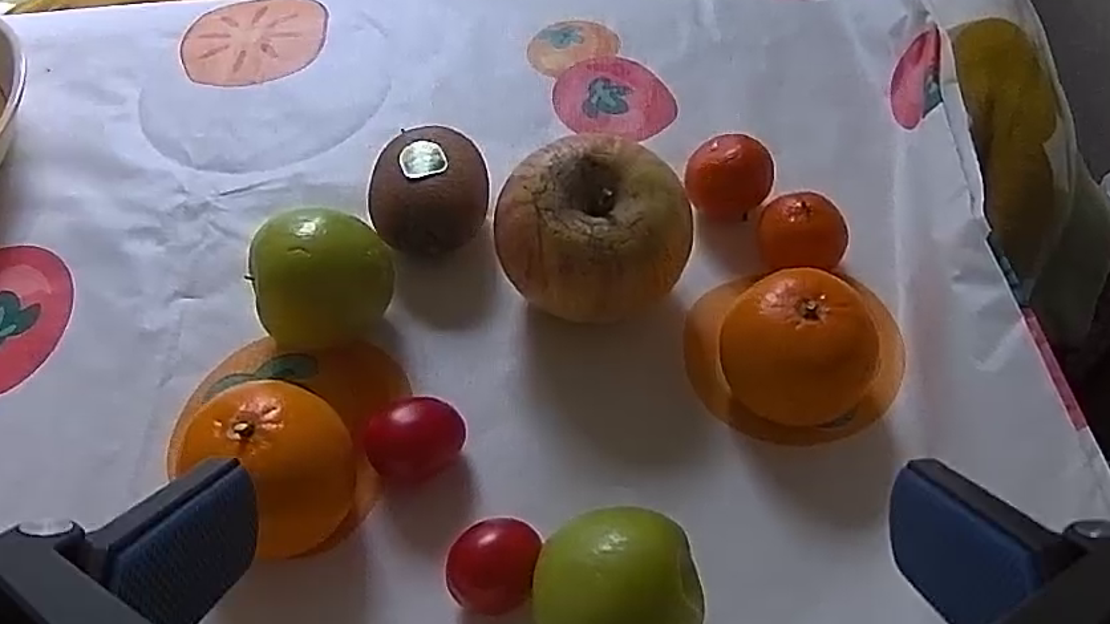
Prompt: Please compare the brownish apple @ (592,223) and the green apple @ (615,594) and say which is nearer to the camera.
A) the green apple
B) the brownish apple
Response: A)

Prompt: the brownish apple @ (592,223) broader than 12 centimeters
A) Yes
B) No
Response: B)

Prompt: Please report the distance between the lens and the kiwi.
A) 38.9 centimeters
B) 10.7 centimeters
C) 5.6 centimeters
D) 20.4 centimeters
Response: A)

